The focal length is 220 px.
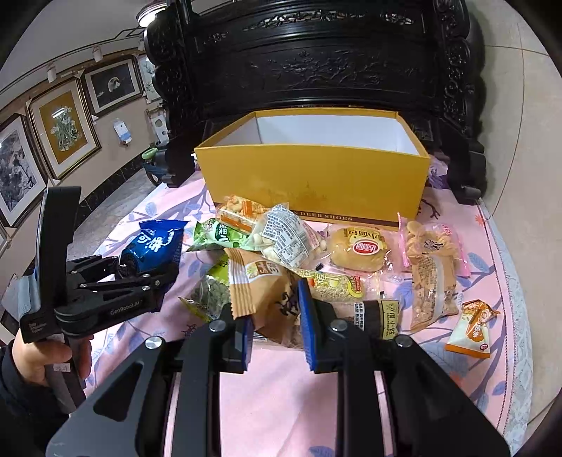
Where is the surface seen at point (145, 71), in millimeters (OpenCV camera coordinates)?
(-2260, -2677, 2366)

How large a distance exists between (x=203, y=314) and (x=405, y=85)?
570 millimetres

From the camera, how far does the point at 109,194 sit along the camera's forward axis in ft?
8.358

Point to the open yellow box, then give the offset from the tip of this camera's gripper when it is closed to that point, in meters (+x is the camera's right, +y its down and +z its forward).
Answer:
[316, 182], offset (0.047, -0.097, 0.139)

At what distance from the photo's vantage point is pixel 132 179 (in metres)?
2.771

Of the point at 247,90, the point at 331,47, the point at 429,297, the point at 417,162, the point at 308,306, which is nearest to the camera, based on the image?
the point at 308,306

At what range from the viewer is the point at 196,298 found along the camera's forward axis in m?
0.233

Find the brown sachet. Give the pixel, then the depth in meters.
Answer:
(262, 299), 0.098 meters

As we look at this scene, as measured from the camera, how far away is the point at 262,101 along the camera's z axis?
476mm

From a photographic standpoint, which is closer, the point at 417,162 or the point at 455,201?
the point at 417,162

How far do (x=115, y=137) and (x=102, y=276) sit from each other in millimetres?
3501

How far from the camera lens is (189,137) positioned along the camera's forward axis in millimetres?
499

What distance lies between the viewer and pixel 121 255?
0.189 m

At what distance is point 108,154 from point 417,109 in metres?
3.583

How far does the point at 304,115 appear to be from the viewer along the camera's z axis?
0.415m

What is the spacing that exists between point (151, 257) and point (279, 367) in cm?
16.4

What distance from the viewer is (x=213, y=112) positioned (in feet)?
1.728

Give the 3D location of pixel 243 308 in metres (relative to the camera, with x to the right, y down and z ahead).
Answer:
(-0.015, 0.034, 0.090)

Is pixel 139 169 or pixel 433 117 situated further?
pixel 139 169
